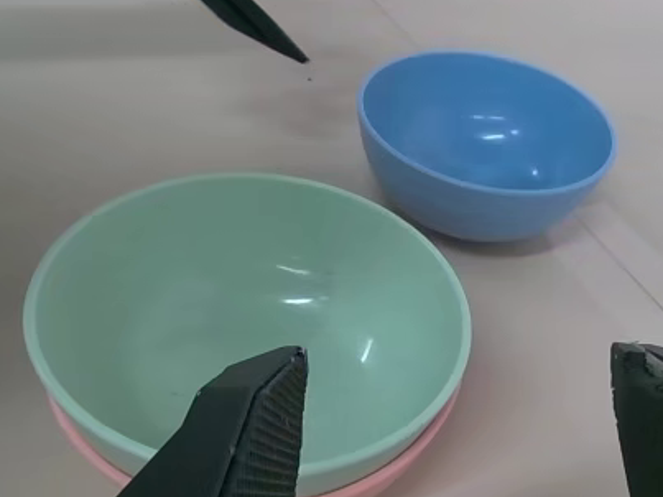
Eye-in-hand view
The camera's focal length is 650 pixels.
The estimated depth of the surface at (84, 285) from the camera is 228 millimetres.
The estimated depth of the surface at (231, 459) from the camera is 67 millimetres.
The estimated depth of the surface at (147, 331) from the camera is 256 millimetres.
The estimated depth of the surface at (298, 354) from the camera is 98 millimetres.
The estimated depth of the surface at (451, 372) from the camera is 204 millimetres.
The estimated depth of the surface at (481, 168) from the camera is 370 millimetres.
